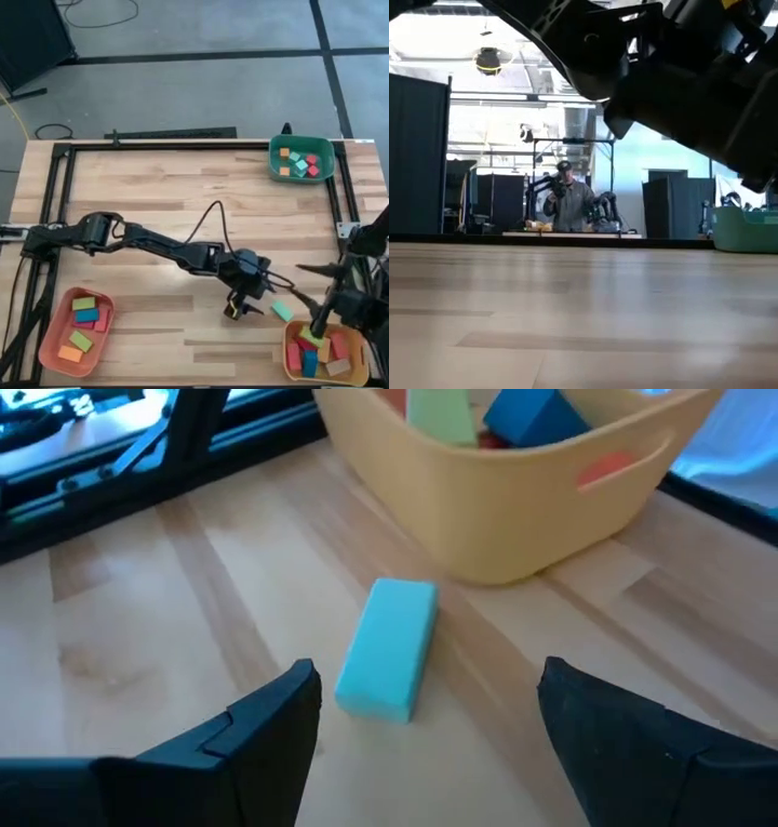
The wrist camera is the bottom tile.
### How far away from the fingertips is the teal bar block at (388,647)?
1.9 inches.

